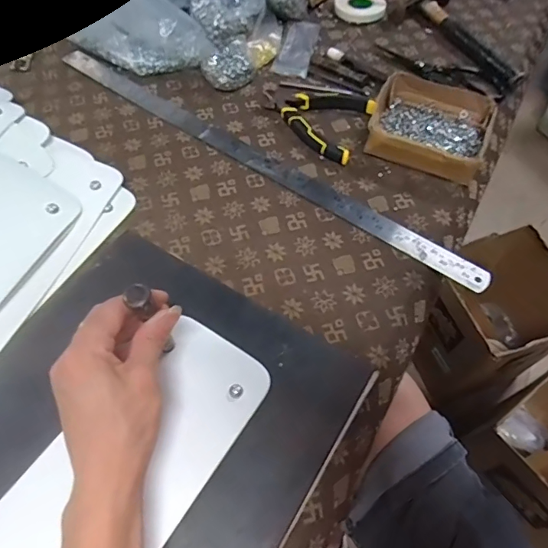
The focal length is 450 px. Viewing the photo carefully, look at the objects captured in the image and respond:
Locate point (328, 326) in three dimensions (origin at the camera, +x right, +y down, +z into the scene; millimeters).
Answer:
(52, 50, 430)

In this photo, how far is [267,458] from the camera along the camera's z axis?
0.36m

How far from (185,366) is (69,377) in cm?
11.1

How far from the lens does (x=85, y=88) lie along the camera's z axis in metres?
0.60

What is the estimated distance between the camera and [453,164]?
0.49 m

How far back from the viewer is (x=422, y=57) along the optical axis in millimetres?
651

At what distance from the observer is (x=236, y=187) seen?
20.40 inches

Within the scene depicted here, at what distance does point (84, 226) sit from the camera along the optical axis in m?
0.48

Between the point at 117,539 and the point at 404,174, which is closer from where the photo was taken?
the point at 117,539

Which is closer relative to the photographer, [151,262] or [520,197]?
[151,262]

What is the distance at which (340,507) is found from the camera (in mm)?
368

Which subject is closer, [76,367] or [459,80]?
[76,367]

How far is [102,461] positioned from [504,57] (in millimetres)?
707

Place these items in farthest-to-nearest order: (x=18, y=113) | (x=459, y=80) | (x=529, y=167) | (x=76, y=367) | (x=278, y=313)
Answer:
(x=529, y=167) > (x=459, y=80) > (x=18, y=113) > (x=278, y=313) > (x=76, y=367)

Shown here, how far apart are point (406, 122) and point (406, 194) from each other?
116 mm

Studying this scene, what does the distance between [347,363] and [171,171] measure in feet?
1.00

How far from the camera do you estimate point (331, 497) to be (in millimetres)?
361

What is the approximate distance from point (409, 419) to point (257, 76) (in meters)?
0.49

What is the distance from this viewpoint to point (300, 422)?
37.3 centimetres

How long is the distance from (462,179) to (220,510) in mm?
419

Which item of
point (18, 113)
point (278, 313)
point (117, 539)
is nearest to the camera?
point (117, 539)

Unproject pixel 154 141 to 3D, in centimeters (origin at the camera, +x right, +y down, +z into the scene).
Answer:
(-14.8, -16.4, 55.3)

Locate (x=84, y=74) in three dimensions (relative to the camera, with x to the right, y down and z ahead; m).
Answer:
(-0.260, -0.273, 0.615)
